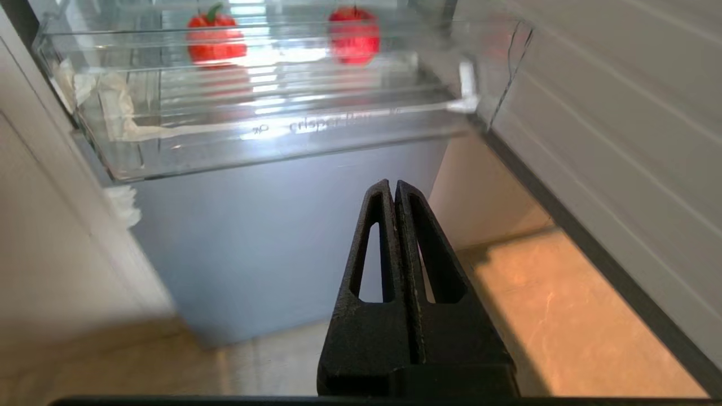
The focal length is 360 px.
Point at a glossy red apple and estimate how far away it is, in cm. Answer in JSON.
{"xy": [354, 27], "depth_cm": 51.2}
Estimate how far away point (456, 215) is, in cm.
99.1
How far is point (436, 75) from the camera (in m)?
0.58
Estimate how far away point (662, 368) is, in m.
1.11
